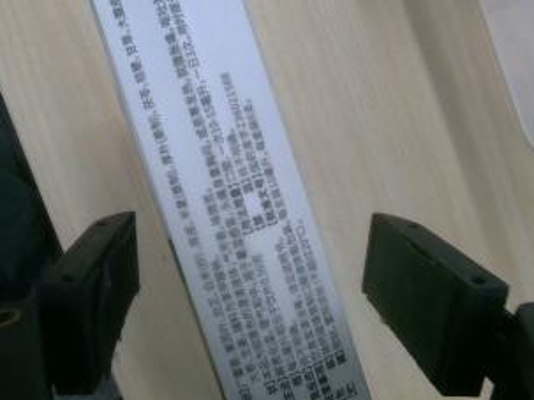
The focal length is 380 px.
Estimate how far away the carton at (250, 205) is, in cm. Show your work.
Real size ≈ 2.6 cm
Edge pixels: (168, 233), (303, 188)
Size in pixels = √((303 − 168)² + (233 − 188)²) = 142 px
Distance from the camera = focal length × real size / size in pixels = 380 × 2.6 / 142 = 7.0 cm
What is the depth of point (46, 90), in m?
0.152
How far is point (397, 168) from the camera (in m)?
0.173
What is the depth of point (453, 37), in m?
0.175
